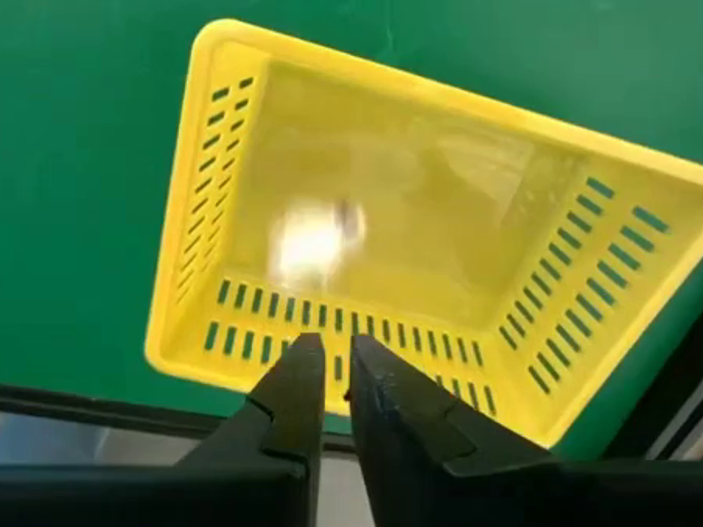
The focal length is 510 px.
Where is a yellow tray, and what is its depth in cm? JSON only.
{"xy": [612, 311], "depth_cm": 17.1}
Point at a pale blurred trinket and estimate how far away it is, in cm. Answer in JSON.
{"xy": [316, 241], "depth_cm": 20.8}
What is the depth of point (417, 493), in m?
0.07
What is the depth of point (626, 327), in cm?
16.5
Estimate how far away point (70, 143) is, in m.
0.19
